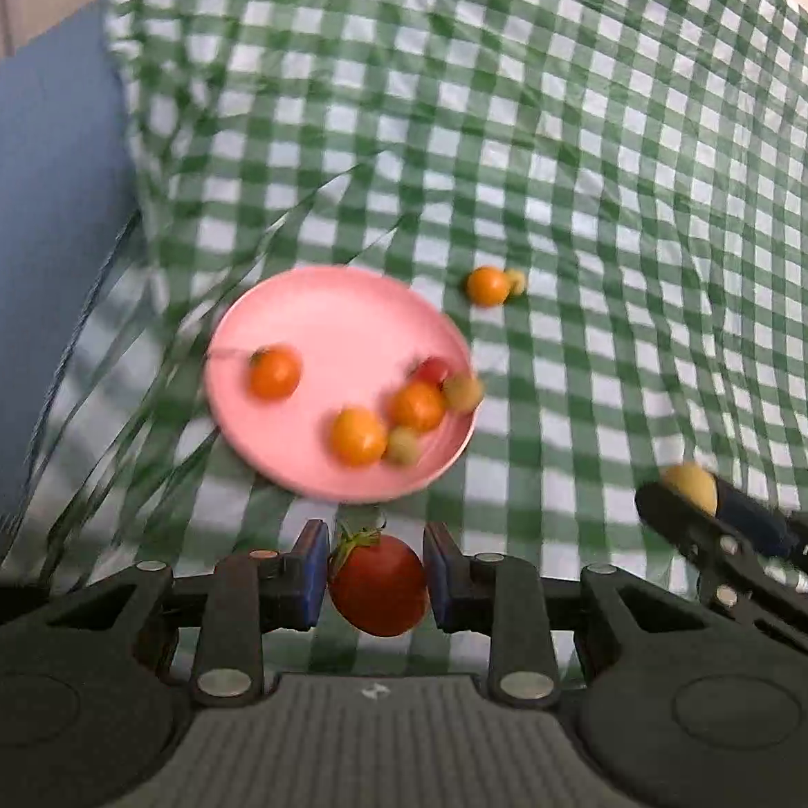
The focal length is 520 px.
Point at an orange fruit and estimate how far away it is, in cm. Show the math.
Location: (359, 437)
Edge pixels: (353, 466), (364, 408)
Apparent span = sqrt((364 - 353)^2 + (466 - 408)^2) = 59 px
Actual span ≈ 3.9 cm
Depth = focal length * actual span / apparent span = 520 * 3.9 / 59 = 34.4 cm
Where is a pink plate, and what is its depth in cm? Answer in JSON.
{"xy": [359, 331], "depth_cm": 40.8}
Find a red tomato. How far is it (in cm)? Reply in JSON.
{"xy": [378, 581], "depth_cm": 13.4}
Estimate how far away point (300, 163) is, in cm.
48.9
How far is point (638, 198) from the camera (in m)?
0.557
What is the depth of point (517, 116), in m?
0.525
